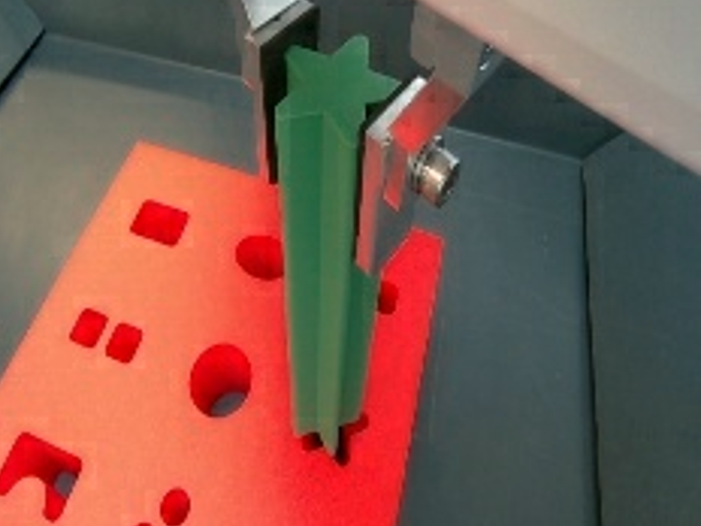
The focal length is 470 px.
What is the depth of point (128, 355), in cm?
29.4
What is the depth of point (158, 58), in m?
0.47
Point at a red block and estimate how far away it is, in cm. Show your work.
Pixel: (149, 506)
Endpoints: (9, 365), (399, 495)
Size in the image = sqrt((399 - 9)^2 + (495 - 365)^2) = 411 px
Physical size ≈ 22.9 cm
Distance = focal length * physical size / size in the image = 470 * 22.9 / 411 = 26.2 cm
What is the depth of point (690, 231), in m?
0.29
